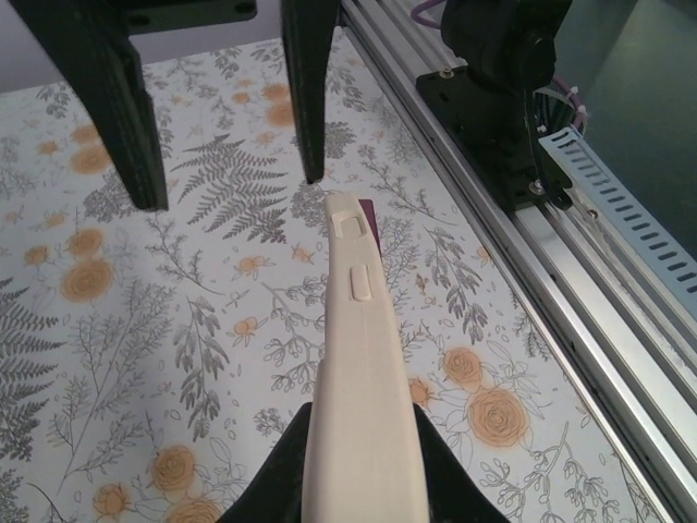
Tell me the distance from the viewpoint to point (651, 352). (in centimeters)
34.1cm.
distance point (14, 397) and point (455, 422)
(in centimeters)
30.4cm.
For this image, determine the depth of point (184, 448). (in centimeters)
30.5cm.
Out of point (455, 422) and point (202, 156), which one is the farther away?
Point (202, 156).
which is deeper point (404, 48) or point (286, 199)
Point (404, 48).
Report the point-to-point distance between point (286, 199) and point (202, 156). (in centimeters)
10.6cm.
